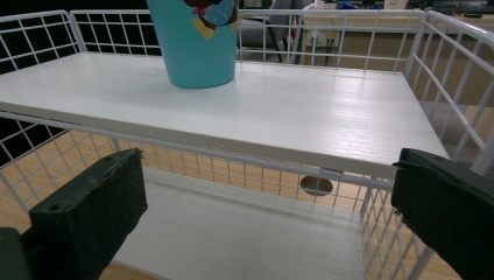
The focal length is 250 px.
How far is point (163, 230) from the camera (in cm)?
32.9
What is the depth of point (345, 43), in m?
1.433
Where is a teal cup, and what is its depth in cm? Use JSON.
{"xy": [193, 40], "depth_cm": 18.7}
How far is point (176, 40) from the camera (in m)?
0.189
